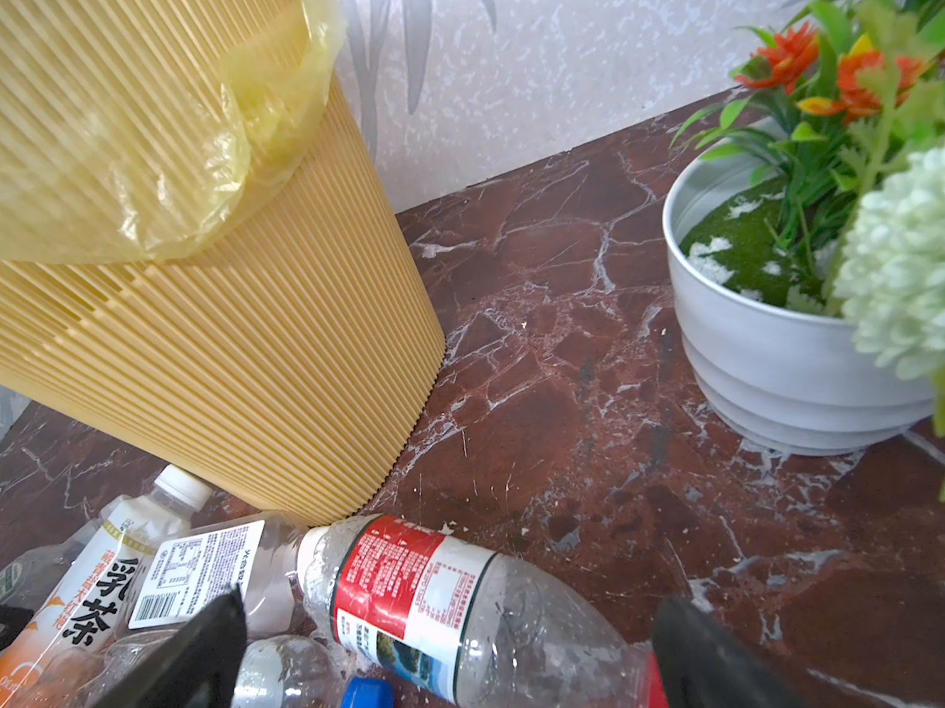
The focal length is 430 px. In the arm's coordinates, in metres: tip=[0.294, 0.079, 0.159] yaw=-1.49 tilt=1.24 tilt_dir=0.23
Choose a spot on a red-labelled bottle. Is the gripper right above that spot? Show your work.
Red-labelled bottle: pixel (430, 580)
Where the gripper would land: (544, 689)
Offset right in the image ≈ -0.040 m
Offset up in the image ≈ 0.037 m
Image right, in the arm's axes = (cos(yaw), sin(yaw)) = (cos(-1.49), sin(-1.49)) = (0.081, -0.997)
Image up, in the arm's axes = (-sin(yaw), cos(yaw)) = (0.997, 0.081)
Move = offset right * image right + offset up * image up = -0.040 * (0.081, -0.997) + 0.037 * (0.997, 0.081) = (0.034, 0.043) m
Target = tip + move = (0.294, 0.079) + (0.034, 0.043) = (0.328, 0.122) m
Distance to move = sqrt(0.034^2 + 0.043^2) = 0.055 m
Lined up (within 0.02 m)? 0.055 >= 0.02, so no
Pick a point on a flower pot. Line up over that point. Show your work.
Flower pot: pixel (773, 370)
Where the gripper would land: (544, 689)
Offset right in the image ≈ 0.113 m
Offset up in the image ≈ 0.085 m
Image right, in the arm's axes = (cos(yaw), sin(yaw)) = (cos(-1.49), sin(-1.49)) = (0.081, -0.997)
Image up, in the arm's axes = (-sin(yaw), cos(yaw)) = (0.997, 0.081)
Move = offset right * image right + offset up * image up = 0.113 * (0.081, -0.997) + 0.085 * (0.997, 0.081) = (0.094, -0.106) m
Target = tip + move = (0.294, 0.079) + (0.094, -0.106) = (0.388, -0.027) m
Distance to move = sqrt(0.094^2 + (-0.106)^2) = 0.142 m
Lined up before moving (within 0.02 m)? 0.142 >= 0.02, so no
